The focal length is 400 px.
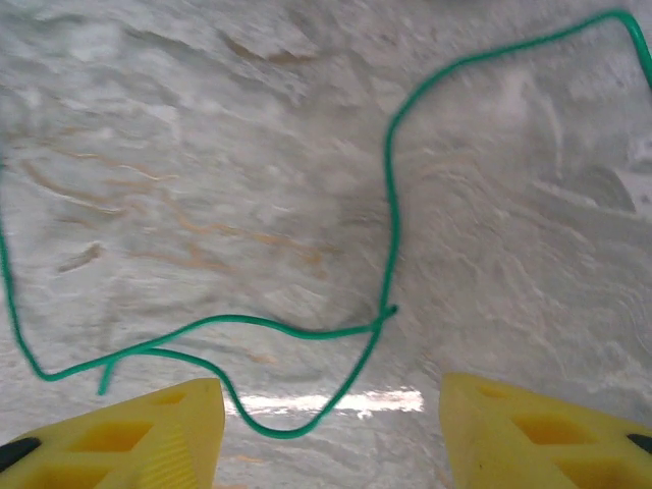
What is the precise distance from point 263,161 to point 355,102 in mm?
43

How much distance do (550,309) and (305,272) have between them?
0.098 meters

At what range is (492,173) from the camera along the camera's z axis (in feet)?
0.500

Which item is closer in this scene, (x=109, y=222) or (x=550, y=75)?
(x=550, y=75)

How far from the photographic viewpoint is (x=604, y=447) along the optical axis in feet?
0.197

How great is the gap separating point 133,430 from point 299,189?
108 millimetres

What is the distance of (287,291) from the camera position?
165mm

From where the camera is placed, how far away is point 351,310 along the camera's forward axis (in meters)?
0.163

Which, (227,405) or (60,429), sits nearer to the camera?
(60,429)

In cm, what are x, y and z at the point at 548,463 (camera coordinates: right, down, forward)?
(3.2, 3.2, 5.7)

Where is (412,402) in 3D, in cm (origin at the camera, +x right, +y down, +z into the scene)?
(3.5, 6.5, 16.4)

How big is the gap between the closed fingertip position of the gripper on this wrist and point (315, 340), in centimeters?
7.3

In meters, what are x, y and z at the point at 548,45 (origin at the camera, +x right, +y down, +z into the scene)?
(0.082, -0.074, 0.146)

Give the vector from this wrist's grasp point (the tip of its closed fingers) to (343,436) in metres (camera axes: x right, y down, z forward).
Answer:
(0.006, 0.046, 0.075)

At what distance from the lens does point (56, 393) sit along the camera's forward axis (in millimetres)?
182

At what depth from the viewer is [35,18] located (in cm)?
16.6

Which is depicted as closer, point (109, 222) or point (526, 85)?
point (526, 85)

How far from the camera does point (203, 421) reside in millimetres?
82

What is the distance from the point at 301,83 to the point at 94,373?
15.7 cm

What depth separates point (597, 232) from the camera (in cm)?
15.0

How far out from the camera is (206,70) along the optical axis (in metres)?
0.161

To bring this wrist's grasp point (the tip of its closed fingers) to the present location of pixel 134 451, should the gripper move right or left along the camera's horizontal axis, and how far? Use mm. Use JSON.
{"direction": "left", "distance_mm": 31}

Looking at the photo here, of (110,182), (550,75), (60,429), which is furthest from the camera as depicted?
(110,182)

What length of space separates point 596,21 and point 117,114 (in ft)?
0.623

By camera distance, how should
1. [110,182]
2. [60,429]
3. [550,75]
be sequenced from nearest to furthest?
[60,429], [550,75], [110,182]

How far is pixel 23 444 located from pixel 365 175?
0.421 ft

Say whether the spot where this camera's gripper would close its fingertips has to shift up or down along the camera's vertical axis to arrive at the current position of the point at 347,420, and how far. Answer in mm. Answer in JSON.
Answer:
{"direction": "down", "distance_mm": 39}
